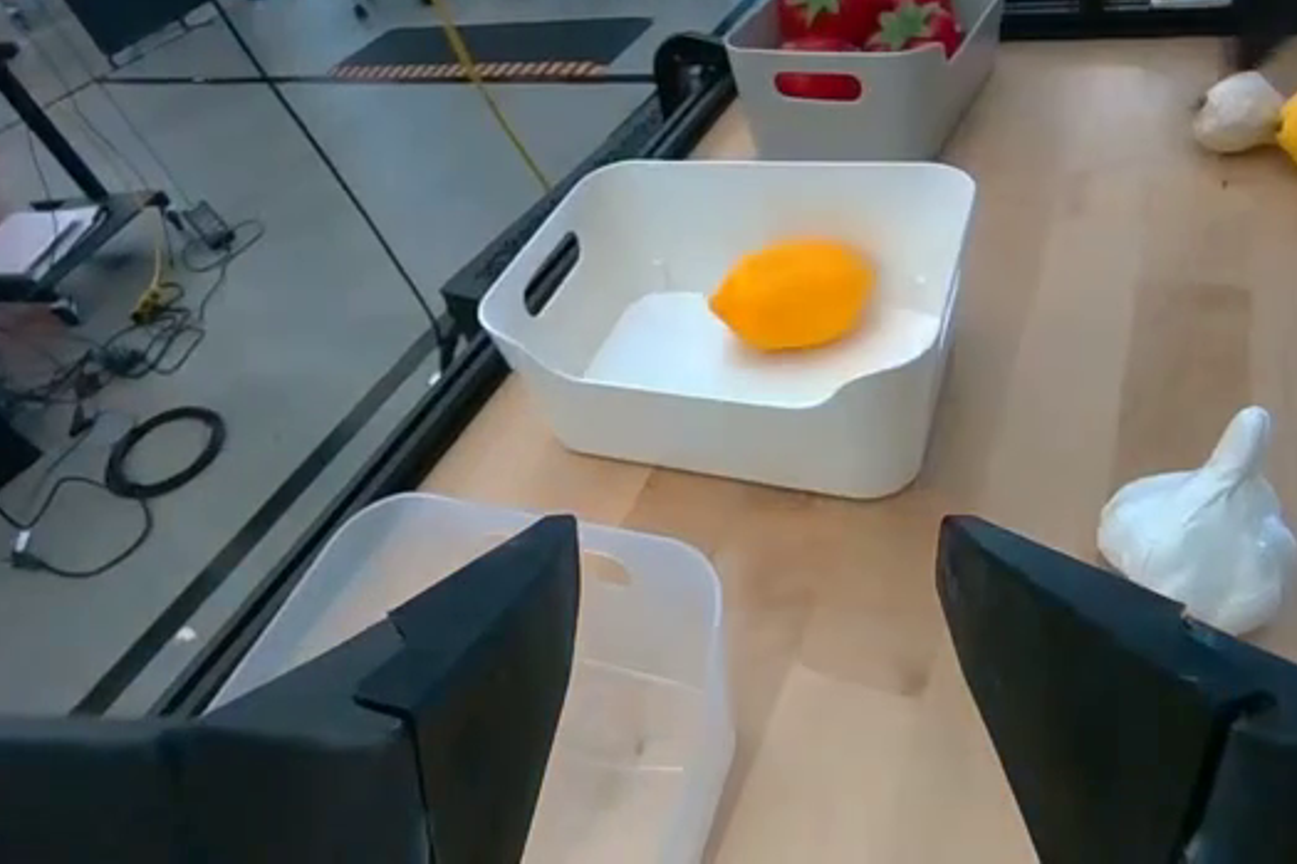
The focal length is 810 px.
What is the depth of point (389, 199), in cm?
255.9
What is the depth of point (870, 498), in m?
0.337
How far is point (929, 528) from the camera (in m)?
0.321
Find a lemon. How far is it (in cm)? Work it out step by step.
Pixel: (793, 293)
Opposite edges: (708, 302), (876, 286)
Size in the image = √((876 - 708)² + (302 - 286)²) = 169 px
Real size ≈ 8.2 cm
Distance = focal length · real size / size in the image = 810 · 8.2 / 169 = 39.3 cm
